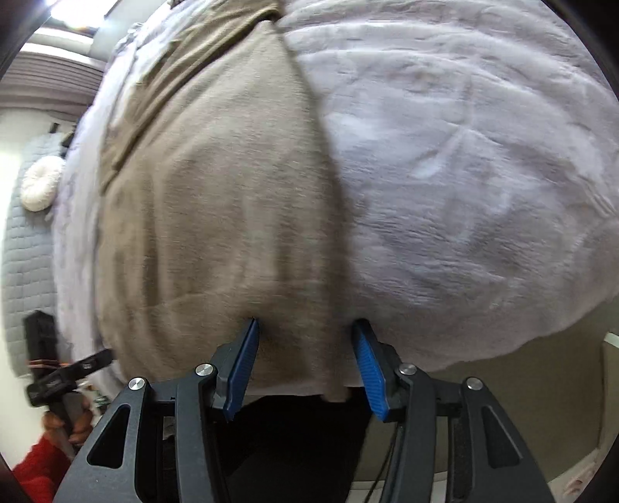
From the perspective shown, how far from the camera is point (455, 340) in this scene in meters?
0.103

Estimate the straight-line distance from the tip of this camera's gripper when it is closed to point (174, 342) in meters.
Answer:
0.093

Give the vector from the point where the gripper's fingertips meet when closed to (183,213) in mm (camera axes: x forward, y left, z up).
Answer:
(8, 78, 69)

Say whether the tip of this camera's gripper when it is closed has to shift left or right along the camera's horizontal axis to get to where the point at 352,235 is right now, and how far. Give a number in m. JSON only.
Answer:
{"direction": "right", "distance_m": 0.021}

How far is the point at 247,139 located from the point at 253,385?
0.147 m

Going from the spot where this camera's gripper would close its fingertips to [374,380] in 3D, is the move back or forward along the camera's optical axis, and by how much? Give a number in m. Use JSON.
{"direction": "back", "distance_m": 0.052}

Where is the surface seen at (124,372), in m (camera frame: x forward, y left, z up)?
(0.179, 0.190, -0.115)

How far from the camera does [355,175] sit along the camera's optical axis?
10.1 cm

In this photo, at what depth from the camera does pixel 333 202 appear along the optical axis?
10.3 cm

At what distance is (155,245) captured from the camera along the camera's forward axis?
15.0 centimetres

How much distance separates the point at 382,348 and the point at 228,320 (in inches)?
3.21

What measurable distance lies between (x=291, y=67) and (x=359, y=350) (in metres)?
0.169

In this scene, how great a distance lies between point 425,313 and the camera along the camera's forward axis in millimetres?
101

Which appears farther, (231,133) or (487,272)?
(231,133)

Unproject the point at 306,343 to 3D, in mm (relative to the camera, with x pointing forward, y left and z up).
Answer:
(114, -2, -39)

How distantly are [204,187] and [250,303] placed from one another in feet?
0.247

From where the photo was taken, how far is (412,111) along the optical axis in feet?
0.286

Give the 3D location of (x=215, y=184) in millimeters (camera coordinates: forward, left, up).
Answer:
(127, 51, 47)

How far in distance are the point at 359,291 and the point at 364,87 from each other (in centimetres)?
10.7

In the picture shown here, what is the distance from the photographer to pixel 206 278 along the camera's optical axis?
0.131m

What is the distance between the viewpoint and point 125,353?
0.574 ft

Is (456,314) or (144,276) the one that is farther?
(144,276)

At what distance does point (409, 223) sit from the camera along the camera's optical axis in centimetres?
9.4

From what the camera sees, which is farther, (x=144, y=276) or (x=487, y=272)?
(x=144, y=276)

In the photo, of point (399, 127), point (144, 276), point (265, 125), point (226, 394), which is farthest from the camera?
point (144, 276)

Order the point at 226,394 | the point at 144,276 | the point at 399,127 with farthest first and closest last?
the point at 144,276
the point at 399,127
the point at 226,394

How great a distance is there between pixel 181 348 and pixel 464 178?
18.9cm
